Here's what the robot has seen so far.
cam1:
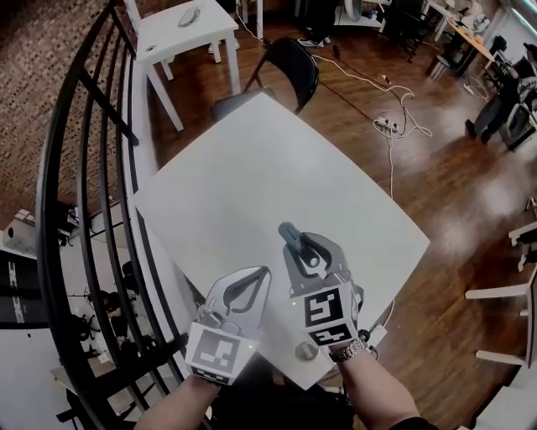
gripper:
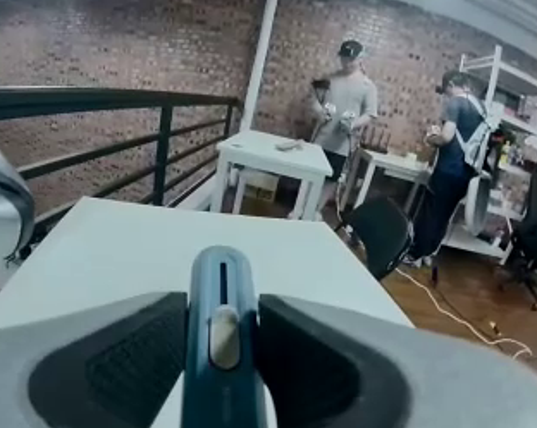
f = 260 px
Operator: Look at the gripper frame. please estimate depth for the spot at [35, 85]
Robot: It's roughly 2.59m from the lens.
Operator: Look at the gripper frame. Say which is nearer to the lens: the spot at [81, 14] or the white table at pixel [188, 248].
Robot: The nearer one is the white table at pixel [188, 248].
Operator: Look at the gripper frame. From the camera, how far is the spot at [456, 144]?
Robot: Depth: 1.65m.
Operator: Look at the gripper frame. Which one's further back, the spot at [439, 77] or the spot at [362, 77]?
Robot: The more distant is the spot at [439, 77].
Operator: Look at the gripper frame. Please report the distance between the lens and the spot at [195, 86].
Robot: Around 2.59m.
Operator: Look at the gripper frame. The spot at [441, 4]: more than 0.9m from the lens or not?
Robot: Yes.
